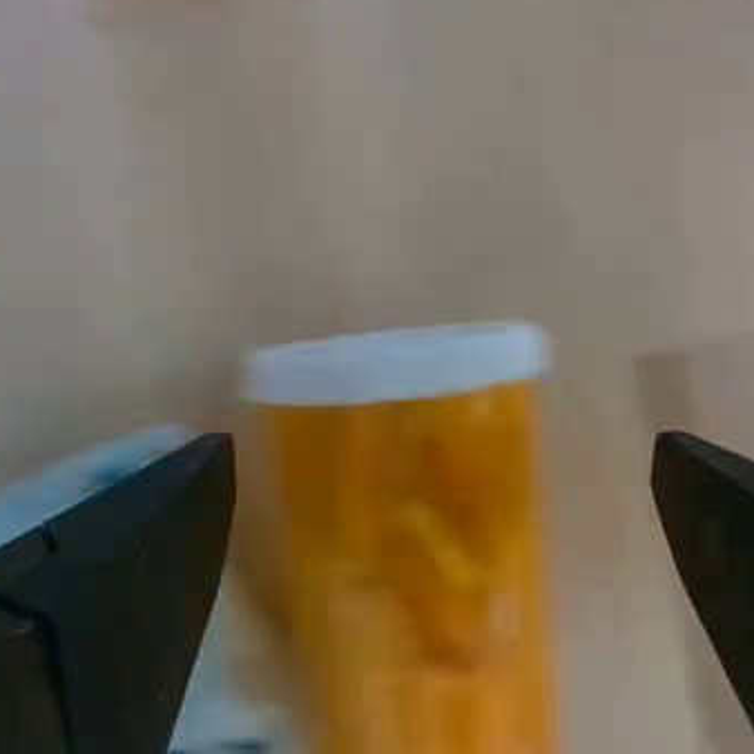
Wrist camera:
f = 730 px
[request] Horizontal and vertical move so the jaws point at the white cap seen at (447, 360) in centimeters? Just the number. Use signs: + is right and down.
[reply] [-0.2, -1.3]
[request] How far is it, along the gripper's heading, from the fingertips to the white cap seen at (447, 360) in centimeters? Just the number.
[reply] 1.4
